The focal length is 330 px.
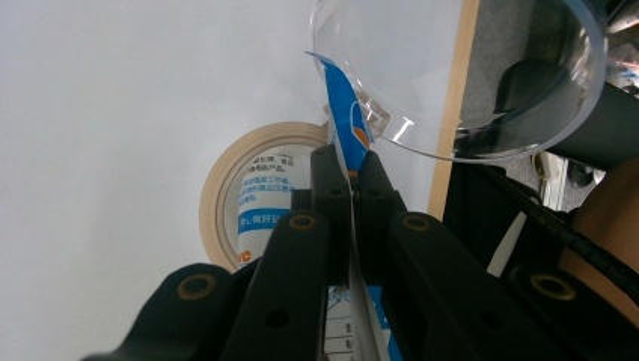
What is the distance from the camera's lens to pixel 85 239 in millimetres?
199

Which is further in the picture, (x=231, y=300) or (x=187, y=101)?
(x=187, y=101)

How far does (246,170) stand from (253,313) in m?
0.09

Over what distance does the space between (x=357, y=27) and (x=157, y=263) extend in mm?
220

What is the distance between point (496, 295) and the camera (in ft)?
0.18

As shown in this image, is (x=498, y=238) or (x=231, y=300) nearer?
(x=231, y=300)

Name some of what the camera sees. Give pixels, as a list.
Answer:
- clear bowl (484,113)

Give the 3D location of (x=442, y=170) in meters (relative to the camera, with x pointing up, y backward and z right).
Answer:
(0.008, -0.270, 0.101)

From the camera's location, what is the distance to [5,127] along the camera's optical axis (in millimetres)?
189

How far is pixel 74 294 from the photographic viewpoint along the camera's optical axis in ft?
0.65

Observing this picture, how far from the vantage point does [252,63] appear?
22.6cm

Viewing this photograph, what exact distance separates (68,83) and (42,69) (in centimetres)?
1.5

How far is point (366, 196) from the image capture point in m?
0.09

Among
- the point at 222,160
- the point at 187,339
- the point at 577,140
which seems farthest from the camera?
the point at 577,140

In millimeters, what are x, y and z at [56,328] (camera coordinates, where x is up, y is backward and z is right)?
(-89, -195, -158)

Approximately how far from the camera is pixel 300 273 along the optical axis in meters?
0.06

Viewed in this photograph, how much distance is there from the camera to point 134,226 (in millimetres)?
206

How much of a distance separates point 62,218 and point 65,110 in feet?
0.22
